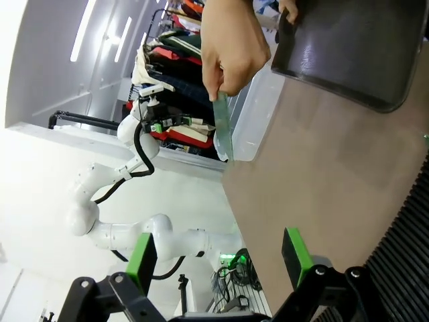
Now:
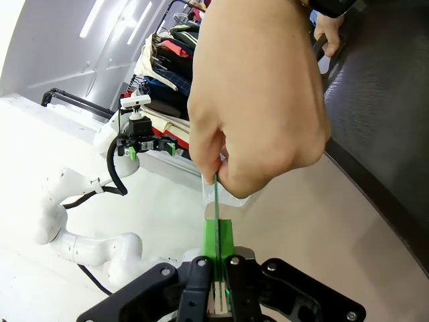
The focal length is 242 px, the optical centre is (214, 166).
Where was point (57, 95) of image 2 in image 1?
[63, 116]
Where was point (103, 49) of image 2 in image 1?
[94, 70]
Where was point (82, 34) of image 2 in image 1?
[72, 58]
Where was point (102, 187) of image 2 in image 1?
[130, 173]
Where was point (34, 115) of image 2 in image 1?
[44, 138]
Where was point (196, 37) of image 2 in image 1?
[183, 40]
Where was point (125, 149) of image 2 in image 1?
[151, 126]
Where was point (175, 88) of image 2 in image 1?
[172, 89]
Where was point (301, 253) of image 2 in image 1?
[304, 168]
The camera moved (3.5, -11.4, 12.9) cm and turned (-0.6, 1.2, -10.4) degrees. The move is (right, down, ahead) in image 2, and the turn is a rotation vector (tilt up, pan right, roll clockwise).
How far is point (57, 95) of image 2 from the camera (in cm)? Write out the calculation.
Same point in image 1: (63, 116)
Lens distortion: too large to triangulate
Depth ≈ 175.9 cm
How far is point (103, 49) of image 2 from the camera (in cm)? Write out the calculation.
Same point in image 1: (94, 70)
Lens distortion: too large to triangulate
Depth ≈ 331.7 cm
